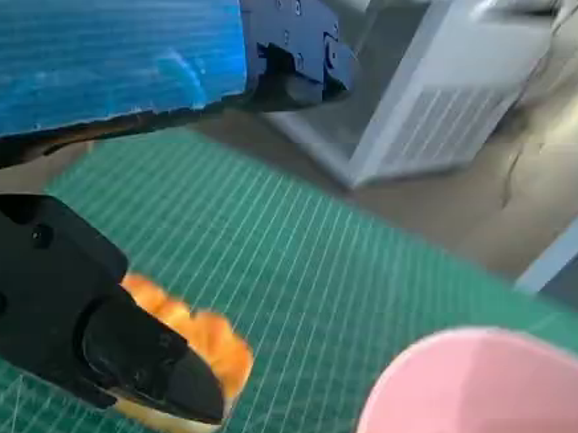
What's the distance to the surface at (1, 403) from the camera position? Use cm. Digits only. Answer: 24.5
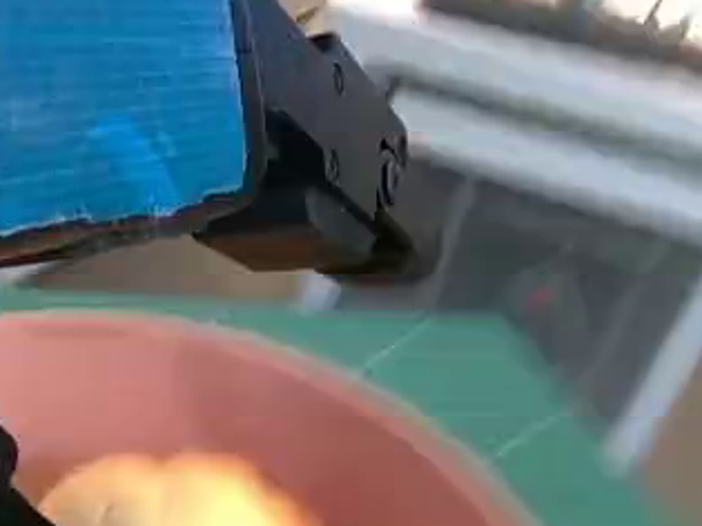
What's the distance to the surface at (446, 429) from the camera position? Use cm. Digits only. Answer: 43.1
